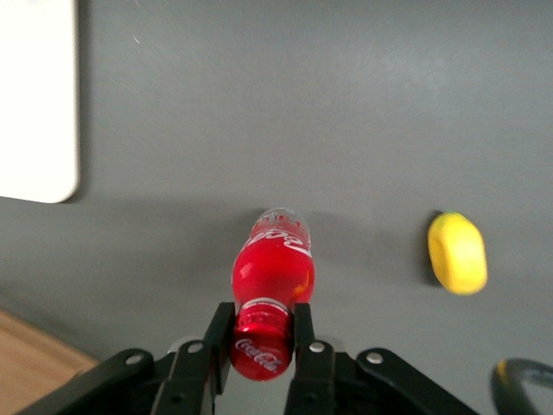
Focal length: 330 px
relative to the camera, is the lemon near 455,241 farther or closer than the bottle near 273,270?
=> farther
The lemon near 455,241 is the target. Which way does the bottle near 273,270 have to move in the image to reach it, right or left?
=> right
